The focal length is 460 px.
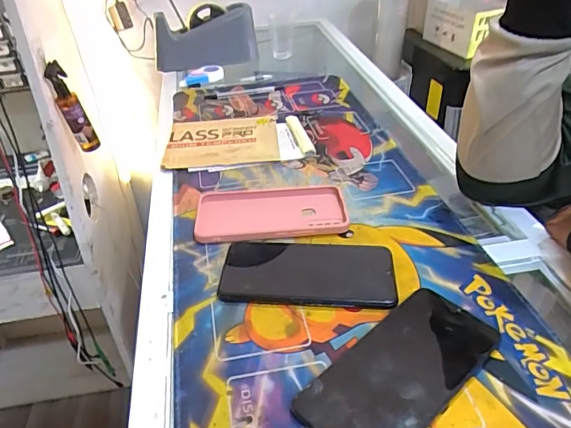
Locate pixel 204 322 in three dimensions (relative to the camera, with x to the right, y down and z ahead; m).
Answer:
(-0.068, 0.092, 0.385)

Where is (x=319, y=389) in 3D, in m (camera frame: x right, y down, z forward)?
(0.024, 0.126, 0.330)

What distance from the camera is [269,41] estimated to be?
1.05 meters

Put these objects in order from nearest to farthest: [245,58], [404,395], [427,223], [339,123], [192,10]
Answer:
[404,395] < [427,223] < [339,123] < [192,10] < [245,58]

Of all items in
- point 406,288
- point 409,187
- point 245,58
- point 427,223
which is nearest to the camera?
point 406,288

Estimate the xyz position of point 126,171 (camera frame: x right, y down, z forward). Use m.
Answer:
(-0.433, -0.116, 1.230)

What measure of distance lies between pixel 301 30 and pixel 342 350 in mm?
897

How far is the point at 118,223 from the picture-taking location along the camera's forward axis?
3.495 ft

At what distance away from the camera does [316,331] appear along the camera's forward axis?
378 millimetres

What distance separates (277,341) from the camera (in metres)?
0.37

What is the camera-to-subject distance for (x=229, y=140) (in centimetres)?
62.3

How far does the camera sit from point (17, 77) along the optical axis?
870 mm

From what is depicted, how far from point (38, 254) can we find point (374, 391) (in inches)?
28.99

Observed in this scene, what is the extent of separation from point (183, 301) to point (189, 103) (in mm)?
413

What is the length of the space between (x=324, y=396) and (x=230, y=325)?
0.10 meters

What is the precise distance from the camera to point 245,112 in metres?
0.70

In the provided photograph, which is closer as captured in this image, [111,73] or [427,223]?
[427,223]

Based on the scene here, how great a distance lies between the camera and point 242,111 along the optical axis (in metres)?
0.70

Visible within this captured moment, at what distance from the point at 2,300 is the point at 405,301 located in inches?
31.68

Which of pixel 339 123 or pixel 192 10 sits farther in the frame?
pixel 192 10

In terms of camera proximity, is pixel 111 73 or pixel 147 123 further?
pixel 147 123

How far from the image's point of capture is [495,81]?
0.40m

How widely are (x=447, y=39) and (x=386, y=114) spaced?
8.05 inches
